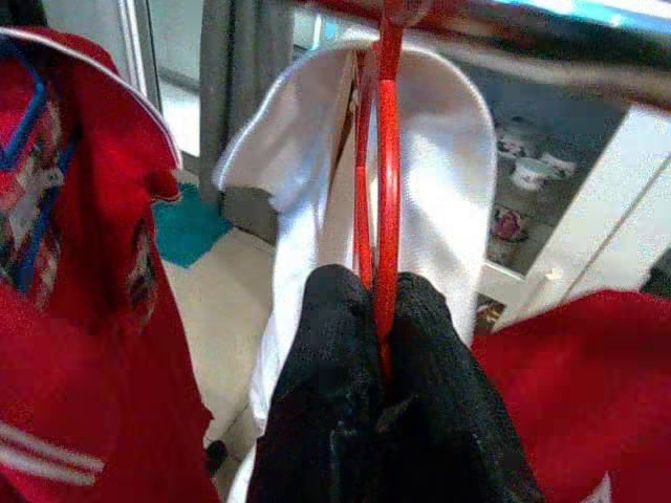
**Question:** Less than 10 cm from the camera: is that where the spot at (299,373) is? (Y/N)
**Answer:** Y

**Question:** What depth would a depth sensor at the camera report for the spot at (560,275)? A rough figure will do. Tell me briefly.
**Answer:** Estimated at 61 cm.

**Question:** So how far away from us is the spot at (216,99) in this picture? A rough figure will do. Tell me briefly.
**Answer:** Roughly 107 cm from the viewpoint.

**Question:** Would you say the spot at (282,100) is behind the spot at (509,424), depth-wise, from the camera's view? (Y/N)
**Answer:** Y

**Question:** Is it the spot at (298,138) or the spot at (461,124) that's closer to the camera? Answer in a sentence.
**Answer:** It looks like the spot at (461,124) is nearer.

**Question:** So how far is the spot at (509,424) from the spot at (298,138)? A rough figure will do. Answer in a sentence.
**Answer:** I get 13 cm.

